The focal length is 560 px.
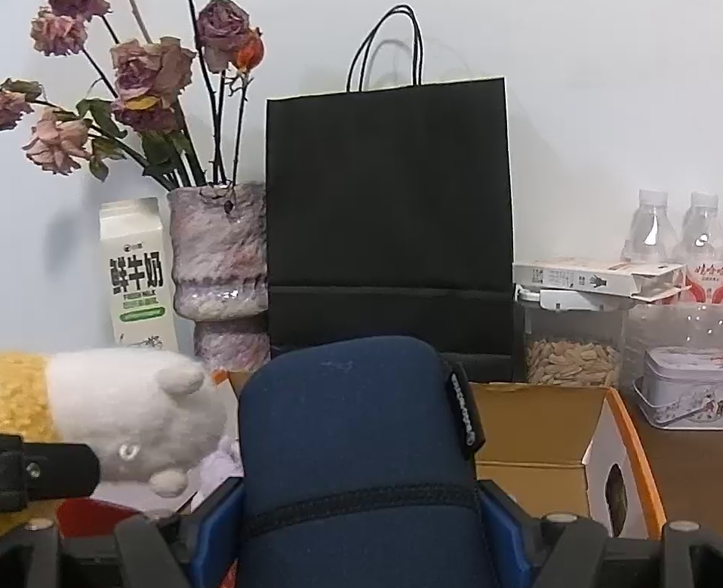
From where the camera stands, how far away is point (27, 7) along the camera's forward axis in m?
0.742

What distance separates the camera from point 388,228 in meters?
0.540

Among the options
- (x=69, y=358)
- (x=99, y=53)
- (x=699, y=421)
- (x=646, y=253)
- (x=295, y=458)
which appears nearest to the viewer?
(x=295, y=458)

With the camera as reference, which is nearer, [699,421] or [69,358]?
[69,358]

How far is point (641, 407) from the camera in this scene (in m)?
0.512

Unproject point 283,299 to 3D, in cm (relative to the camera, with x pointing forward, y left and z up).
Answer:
(58.4, 8.1, -0.5)

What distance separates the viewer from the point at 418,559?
0.332 feet

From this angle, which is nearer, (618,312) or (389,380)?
(389,380)

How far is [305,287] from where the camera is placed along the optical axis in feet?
1.887

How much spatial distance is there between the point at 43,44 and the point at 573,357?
66.3 cm

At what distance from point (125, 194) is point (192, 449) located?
651mm

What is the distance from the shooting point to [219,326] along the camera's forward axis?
1.982 feet

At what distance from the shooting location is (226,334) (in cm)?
60.7

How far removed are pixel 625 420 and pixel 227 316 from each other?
0.413 m

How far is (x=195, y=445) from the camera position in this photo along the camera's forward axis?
189 millimetres

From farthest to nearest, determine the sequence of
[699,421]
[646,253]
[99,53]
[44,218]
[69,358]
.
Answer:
[44,218] > [99,53] > [646,253] > [699,421] > [69,358]

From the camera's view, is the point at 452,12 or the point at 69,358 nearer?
the point at 69,358

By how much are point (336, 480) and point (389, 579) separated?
2.6 cm

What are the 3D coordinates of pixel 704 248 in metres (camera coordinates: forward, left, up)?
(0.535, -0.375, 0.059)

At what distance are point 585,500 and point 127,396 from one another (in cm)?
32.2

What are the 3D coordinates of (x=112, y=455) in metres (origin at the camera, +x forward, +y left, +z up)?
(0.174, 0.086, -0.054)

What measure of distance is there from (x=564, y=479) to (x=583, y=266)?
21.0cm

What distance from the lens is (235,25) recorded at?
0.472 m
